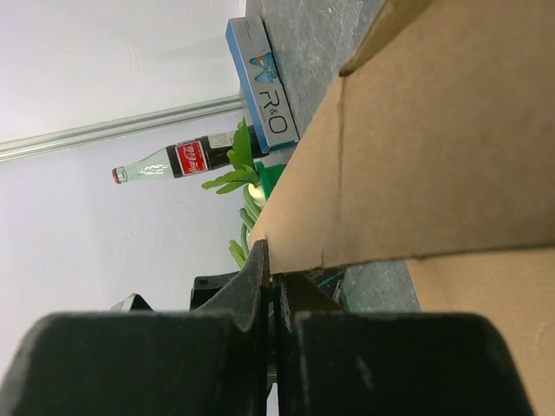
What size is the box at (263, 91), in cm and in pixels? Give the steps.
True span ≈ 18.8 cm
Edges: (240, 19), (281, 147)
Apparent span = √((281 - 240)² + (147 - 19)²) = 134 px
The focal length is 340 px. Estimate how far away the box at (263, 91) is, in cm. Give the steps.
Depth = focal length · true span / apparent span = 340 · 18.8 / 134 = 47.7 cm
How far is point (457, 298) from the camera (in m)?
0.216
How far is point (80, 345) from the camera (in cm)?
3.2
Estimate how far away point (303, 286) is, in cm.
9.6
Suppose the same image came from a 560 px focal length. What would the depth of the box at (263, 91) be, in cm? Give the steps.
Depth = focal length · true span / apparent span = 560 · 18.8 / 134 = 78.6 cm
